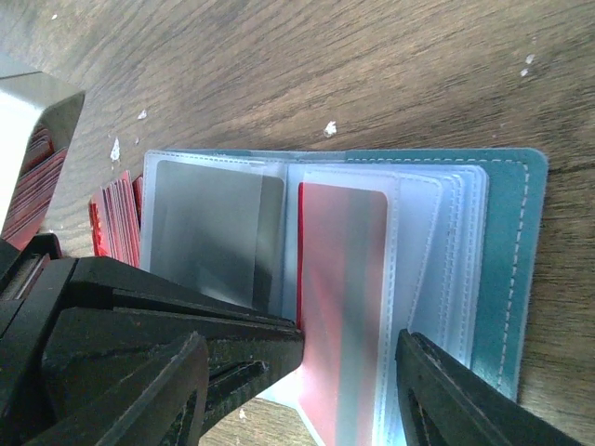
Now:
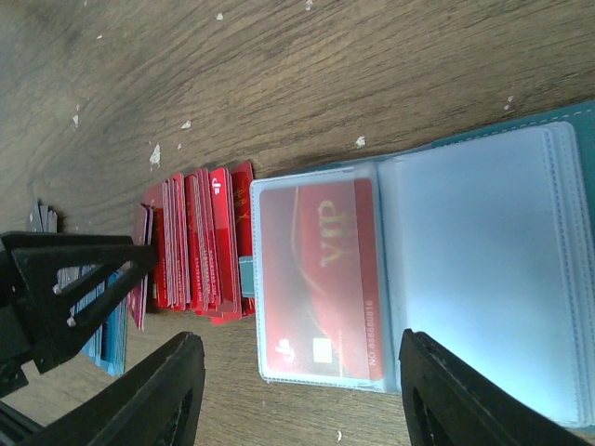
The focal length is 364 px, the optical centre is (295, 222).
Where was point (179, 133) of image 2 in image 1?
[136, 124]
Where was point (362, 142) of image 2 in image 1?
[332, 129]
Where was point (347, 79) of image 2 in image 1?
[312, 47]
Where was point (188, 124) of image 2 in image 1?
[144, 114]
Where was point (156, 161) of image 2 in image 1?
[116, 157]
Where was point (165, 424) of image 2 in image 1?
on the gripper
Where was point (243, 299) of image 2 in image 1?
hidden
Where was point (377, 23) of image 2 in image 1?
out of view
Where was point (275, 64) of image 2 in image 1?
[229, 34]
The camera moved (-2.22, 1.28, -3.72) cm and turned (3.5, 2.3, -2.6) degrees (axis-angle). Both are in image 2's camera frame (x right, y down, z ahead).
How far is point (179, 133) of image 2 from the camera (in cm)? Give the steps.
Match in image 1: (136, 124)
Lens distortion: small
Corrected for the turn = (136, 124) rotated by (-3.5, -2.3, 2.6) degrees = (125, 139)
Parallax in x = 125 − 179 = -54 px
Pixels from centre = 125 − 295 = -170 px
Depth = (focal length × move right − pixels from centre × move ahead) / parallax = (364 × (-2.22) − (-170) × (-3.72)) / (-54) = (-808.08 − 632.4) / (-54) = -1440.48 / (-54) = 26.7 cm
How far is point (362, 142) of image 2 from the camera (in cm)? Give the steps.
Match in image 1: (332, 129)
Lens distortion: small
Corrected for the turn = (332, 129) rotated by (-3.5, -2.3, 2.6) degrees = (320, 154)
Parallax in x = 320 − 362 = -42 px
Pixels from centre = 320 − 295 = 25 px
Depth = (focal length × move right − pixels from centre × move ahead) / parallax = (364 × (-2.22) − 25 × (-3.72)) / (-42) = (-808.08 − (-93)) / (-42) = -715.08 / (-42) = 17.0 cm
